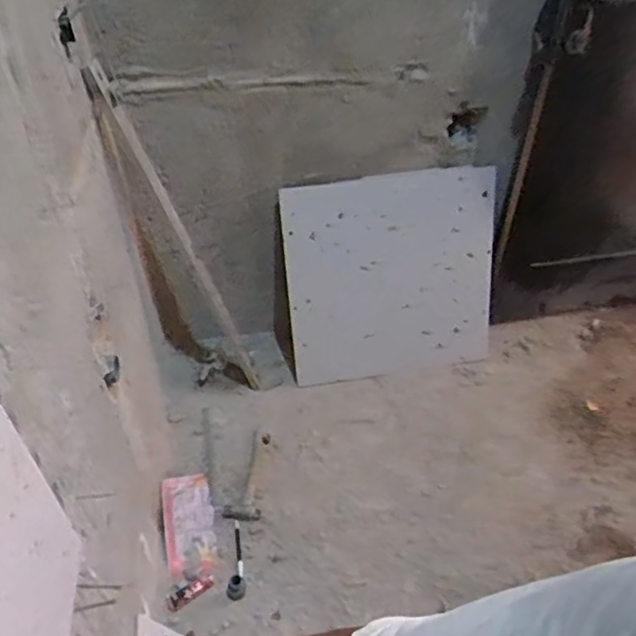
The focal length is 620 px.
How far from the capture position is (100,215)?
127.7 centimetres

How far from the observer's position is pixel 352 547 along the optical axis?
4.946 feet

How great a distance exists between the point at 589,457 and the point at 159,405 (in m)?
1.14

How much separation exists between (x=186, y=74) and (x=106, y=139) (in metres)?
0.24

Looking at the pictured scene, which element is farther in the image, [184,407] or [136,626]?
[184,407]

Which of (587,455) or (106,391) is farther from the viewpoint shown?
(587,455)

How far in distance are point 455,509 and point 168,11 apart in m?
1.41

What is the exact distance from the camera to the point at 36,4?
1.04 meters

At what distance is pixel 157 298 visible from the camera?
1843 mm

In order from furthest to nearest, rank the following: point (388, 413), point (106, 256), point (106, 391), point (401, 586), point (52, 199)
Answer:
point (388, 413) → point (401, 586) → point (106, 256) → point (106, 391) → point (52, 199)

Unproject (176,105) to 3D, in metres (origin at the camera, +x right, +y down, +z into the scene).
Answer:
(-0.345, -0.519, 1.513)

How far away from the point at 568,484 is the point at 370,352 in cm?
62.8

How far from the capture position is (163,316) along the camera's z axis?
73.30 inches

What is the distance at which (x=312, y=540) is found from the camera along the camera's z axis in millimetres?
1517

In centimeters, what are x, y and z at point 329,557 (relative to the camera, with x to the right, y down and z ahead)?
(2.8, 57.7, 149.2)

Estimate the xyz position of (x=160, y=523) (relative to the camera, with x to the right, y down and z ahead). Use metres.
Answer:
(-0.384, 0.502, 1.515)

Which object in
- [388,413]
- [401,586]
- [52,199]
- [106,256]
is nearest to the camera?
[52,199]

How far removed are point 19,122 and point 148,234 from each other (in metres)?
0.86

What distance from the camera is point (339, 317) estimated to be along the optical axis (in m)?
1.79

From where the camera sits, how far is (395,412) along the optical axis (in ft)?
5.86

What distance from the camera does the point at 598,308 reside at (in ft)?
6.12

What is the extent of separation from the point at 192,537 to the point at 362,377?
25.22 inches

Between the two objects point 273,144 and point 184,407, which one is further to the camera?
point 184,407
